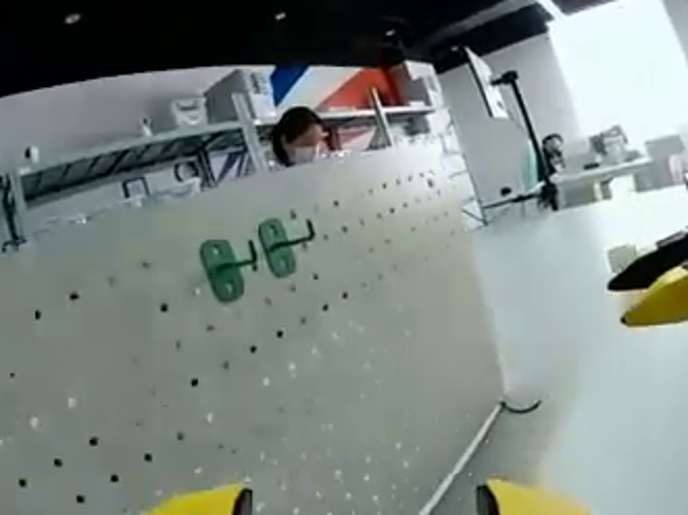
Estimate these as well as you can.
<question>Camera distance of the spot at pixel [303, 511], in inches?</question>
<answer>11.7 inches</answer>
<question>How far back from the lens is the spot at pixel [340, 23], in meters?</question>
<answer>3.787 meters</answer>
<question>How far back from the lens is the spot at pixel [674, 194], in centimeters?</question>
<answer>136.6 centimeters</answer>
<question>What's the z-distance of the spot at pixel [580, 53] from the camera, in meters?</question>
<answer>4.581 meters</answer>
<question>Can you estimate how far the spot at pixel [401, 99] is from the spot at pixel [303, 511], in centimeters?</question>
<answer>512.3 centimeters</answer>
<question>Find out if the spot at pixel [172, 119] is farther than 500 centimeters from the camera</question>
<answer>no</answer>
